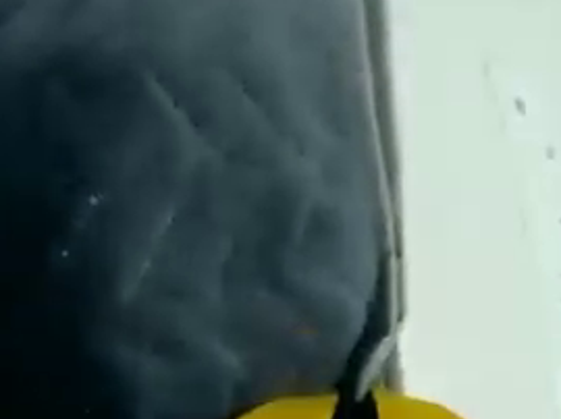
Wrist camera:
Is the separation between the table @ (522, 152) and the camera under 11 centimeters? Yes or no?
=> no
